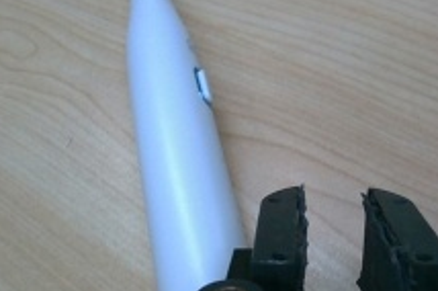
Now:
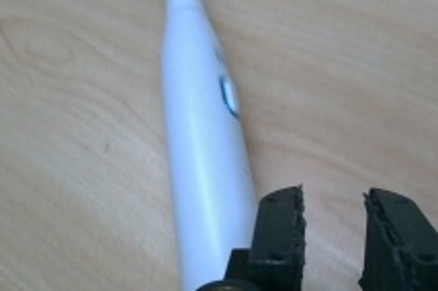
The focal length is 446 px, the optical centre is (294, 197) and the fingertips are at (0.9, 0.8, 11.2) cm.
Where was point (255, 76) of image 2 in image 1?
[223, 67]
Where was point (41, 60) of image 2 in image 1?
[5, 55]
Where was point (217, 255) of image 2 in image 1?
[194, 253]
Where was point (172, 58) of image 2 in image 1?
[139, 49]
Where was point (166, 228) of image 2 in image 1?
[130, 223]
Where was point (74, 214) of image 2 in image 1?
[35, 210]
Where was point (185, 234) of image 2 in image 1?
[158, 232]
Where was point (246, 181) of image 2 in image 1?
[221, 174]
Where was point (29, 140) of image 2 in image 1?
out of view
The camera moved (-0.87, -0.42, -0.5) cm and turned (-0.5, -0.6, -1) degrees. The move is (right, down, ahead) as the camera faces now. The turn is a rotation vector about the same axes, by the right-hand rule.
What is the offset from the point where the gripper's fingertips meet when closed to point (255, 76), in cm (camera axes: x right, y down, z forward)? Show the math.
Match in image 1: (223, 67)
Lens distortion: small
Without the rotation = (223, 67) rotated by (0.5, 0.6, 1) degrees = (230, 62)
Disparity in x = 230 - 255 = -25 px
Pixels from centre = 230 - 294 = -64 px
Depth = (focal length × move right - pixels from centre × move ahead) / disparity = (446 × (-0.87) - (-64) × (-0.5)) / (-25) = (-388.02 - 32) / (-25) = -420.02 / (-25) = 16.8 cm
Right of the camera = (x - centre x) × depth / focal length = (255 - 294) × 16.8 / 446 = -1.5 cm
Down from the camera = (y - centre y) × depth / focal length = (76 - 197) × 16.8 / 446 = -4.6 cm
From the fingertips = (right, down, depth) - fingertips = (-1.5, -4.6, 16.8) - (0.9, 0.8, 11.2) = (-2.4, -5.4, 5.6) cm
Between the fingers? no
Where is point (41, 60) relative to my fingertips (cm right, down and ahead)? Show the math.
Match in image 1: (5, 55)
Lens distortion: small
Without the rotation = (5, 55) rotated by (0.5, 0.6, 1) degrees = (13, 47)
Disparity in x = 13 - 41 = -28 px
Pixels from centre = 13 - 294 = -281 px
Depth = (focal length × move right - pixels from centre × move ahead) / disparity = (446 × (-0.87) - (-281) × (-0.5)) / (-28) = (-388.02 - 140.5) / (-28) = -528.52 / (-28) = 18.9 cm
Right of the camera = (x - centre x) × depth / focal length = (41 - 294) × 18.9 / 446 = -10.7 cm
Down from the camera = (y - centre y) × depth / focal length = (60 - 197) × 18.9 / 446 = -5.8 cm
From the fingertips = (right, down, depth) - fingertips = (-10.7, -5.8, 18.9) - (0.9, 0.8, 11.2) = (-11.6, -6.6, 7.7) cm
Between the fingers? no
